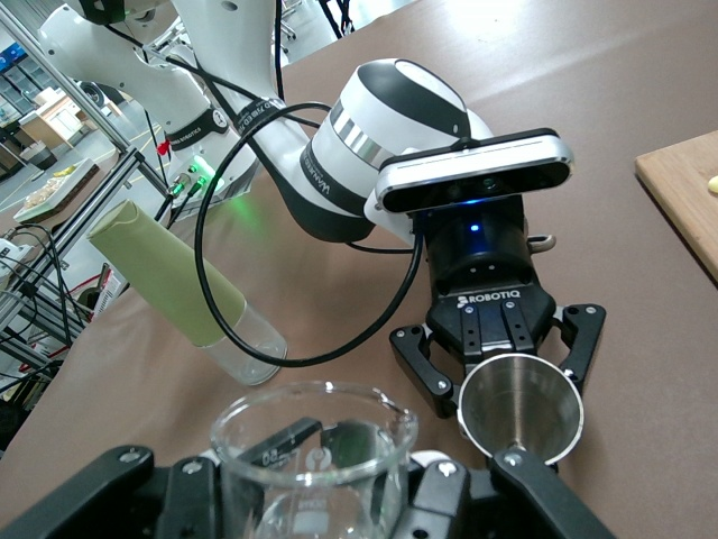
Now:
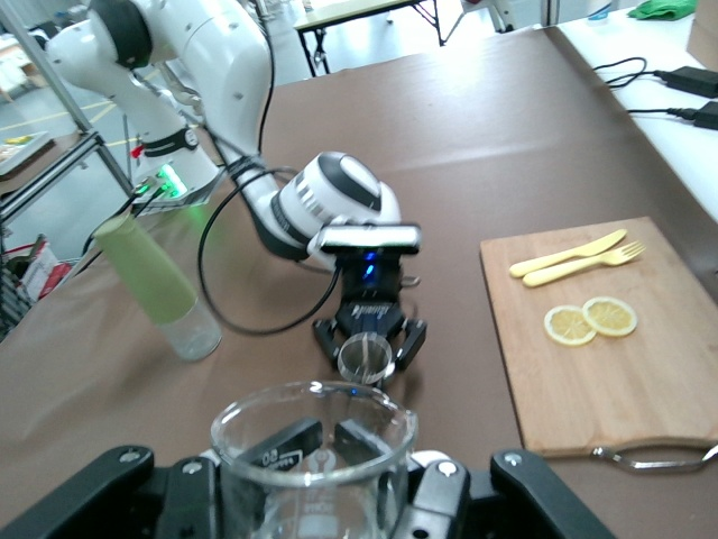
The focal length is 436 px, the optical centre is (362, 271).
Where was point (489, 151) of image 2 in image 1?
[599, 46]
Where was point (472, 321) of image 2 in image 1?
[663, 275]
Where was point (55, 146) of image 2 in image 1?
[99, 171]
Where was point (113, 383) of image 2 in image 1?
[164, 425]
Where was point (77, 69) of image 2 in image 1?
[74, 56]
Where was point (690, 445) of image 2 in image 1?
out of view
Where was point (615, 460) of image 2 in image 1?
out of view
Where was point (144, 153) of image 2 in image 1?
[171, 147]
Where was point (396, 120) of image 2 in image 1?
[457, 49]
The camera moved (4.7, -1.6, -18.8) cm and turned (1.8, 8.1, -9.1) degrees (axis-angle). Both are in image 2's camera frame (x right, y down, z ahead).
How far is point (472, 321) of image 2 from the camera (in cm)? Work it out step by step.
Same point in image 1: (663, 275)
Lens distortion: small
Without the rotation = (663, 275) rotated by (-1.8, -8.1, 9.1) degrees = (575, 327)
Disparity in x = 575 - 472 = 103 px
Pixels from centre = 575 - 362 = 213 px
Depth = (focal length · move right - pixels from centre · move ahead) / disparity = (436 · 4.7 - 213 · (-18.8)) / 103 = (2049.2 - (-4004.4)) / 103 = 6053.6 / 103 = 58.8 cm
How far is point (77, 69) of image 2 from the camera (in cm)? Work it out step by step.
Same point in image 1: (74, 56)
Lens distortion: small
Without the rotation = (74, 56) rotated by (-1.8, -8.1, 9.1) degrees = (24, 0)
Disparity in y = 0 - 69 = -69 px
Pixels from centre = 0 - 271 = -271 px
Depth = (focal length · move down - pixels from centre · move ahead) / disparity = (436 · (-1.6) - (-271) · (-18.8)) / (-69) = (-697.6 - 5094.8) / (-69) = -5792.4 / (-69) = 83.9 cm
